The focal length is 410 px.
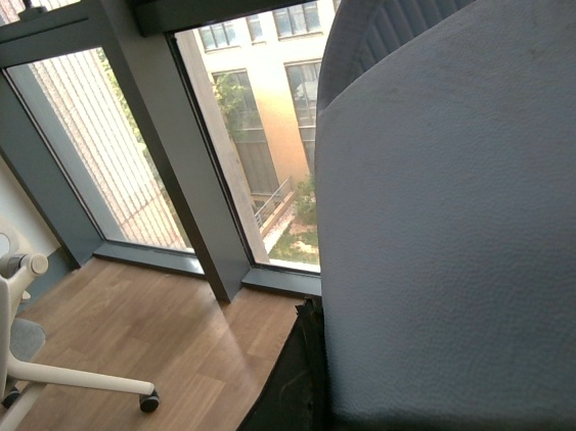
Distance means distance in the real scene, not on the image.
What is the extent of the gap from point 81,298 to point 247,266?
2.369 feet

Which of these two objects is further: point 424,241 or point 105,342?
point 105,342

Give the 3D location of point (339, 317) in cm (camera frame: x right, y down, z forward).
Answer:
(1.0, 2.0, 7.8)

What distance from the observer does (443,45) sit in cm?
7.1

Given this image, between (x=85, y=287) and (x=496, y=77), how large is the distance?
1.817 metres

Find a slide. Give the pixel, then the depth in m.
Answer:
(466, 226), 0.062 m

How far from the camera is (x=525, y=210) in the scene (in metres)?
0.061

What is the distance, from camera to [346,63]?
103 mm

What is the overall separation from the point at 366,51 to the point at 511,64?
4.4cm

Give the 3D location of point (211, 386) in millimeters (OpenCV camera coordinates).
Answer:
(-202, 452, 1066)

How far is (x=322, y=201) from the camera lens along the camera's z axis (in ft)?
0.292

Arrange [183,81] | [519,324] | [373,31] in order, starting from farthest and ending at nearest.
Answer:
[183,81] > [373,31] > [519,324]

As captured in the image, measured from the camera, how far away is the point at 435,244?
0.210 feet

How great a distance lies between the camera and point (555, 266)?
0.198ft

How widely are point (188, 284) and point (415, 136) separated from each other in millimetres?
1489

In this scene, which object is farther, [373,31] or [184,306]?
[184,306]

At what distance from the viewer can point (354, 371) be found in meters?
0.068

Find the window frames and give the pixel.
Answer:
(179, 154)

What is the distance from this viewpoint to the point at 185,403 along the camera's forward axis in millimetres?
1040
